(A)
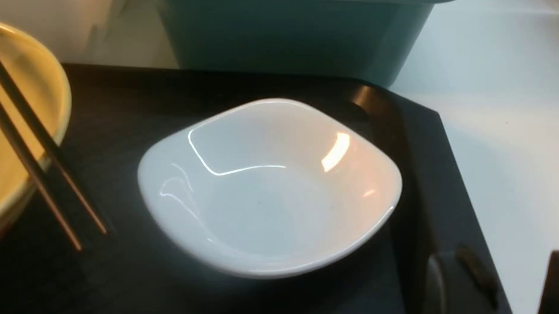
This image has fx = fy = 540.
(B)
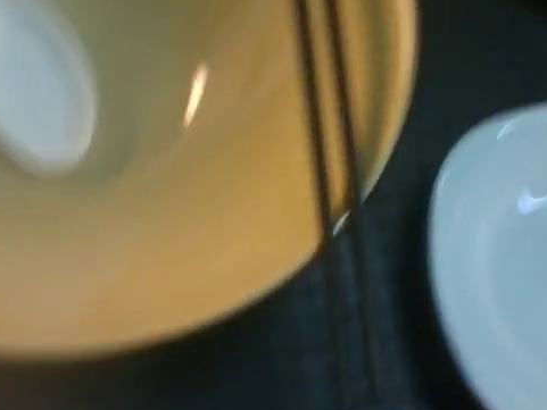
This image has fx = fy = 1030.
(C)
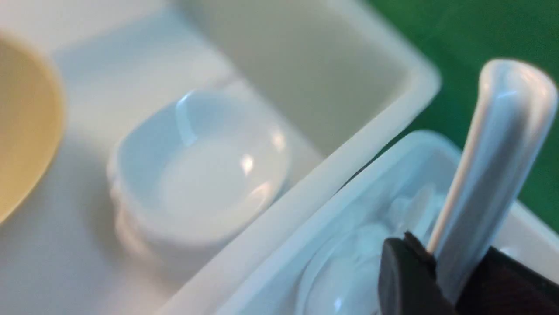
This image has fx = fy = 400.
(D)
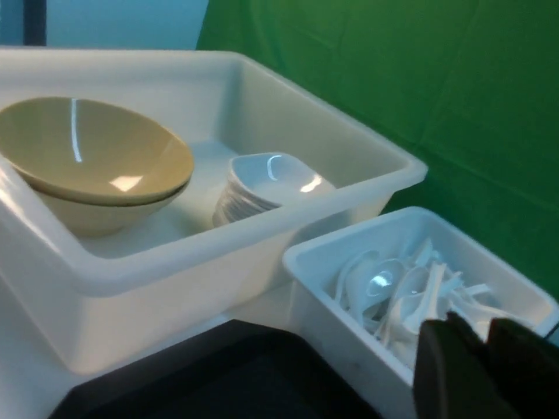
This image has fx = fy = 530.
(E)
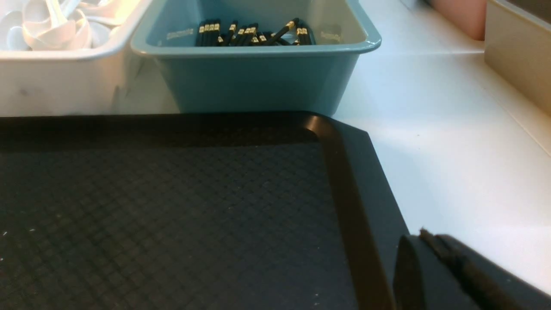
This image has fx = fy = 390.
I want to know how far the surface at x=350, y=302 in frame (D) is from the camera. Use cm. 58.8
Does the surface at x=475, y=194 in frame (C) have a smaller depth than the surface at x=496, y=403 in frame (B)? yes
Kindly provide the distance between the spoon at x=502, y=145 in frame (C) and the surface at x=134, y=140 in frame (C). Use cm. 26.2
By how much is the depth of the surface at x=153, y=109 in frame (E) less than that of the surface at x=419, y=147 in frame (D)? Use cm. 32.2
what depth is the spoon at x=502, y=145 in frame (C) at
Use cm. 9.3
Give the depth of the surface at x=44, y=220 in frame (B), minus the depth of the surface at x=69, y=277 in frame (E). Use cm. 10.7
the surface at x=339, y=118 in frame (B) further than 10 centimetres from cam yes
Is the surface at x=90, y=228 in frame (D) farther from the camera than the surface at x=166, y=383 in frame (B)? yes
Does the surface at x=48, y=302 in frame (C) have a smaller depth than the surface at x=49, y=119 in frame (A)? no
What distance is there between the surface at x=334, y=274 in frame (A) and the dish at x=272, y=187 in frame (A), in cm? 6.8
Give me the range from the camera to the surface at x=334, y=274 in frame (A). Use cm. 27.6
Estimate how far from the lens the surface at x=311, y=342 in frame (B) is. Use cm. 37.6
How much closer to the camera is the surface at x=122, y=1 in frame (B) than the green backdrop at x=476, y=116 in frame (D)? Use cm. 29.2
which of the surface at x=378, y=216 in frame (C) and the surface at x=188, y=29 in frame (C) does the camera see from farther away surface at x=188, y=29 in frame (C)
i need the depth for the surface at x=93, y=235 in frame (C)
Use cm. 34.8
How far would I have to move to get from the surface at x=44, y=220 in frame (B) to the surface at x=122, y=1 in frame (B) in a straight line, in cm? 8.9
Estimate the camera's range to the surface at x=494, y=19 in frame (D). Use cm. 64.9
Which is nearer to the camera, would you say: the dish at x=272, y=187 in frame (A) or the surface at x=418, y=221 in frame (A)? surface at x=418, y=221 in frame (A)
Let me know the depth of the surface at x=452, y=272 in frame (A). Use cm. 9.9
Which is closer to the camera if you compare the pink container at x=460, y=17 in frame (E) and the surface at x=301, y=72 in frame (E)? surface at x=301, y=72 in frame (E)
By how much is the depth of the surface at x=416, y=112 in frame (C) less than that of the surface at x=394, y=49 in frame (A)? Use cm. 7.6
